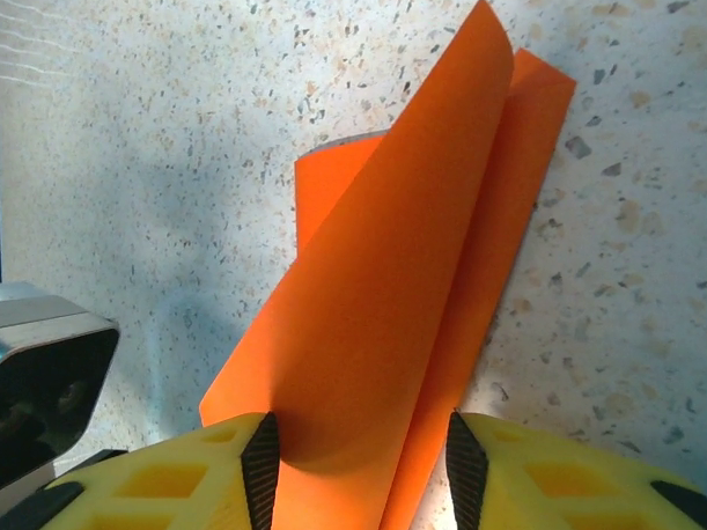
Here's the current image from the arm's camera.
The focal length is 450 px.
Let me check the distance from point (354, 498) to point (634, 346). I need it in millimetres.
It's about 65 millimetres.
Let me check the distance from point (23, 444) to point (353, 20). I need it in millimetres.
It's about 142 millimetres.
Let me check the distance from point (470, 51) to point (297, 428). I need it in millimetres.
It's about 80 millimetres.
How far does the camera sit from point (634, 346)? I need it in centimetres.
7.9 centimetres, roughly.
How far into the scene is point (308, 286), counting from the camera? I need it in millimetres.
Roughly 89 millimetres.
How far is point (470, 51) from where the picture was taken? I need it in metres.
The camera is 0.078 metres from point (470, 51).
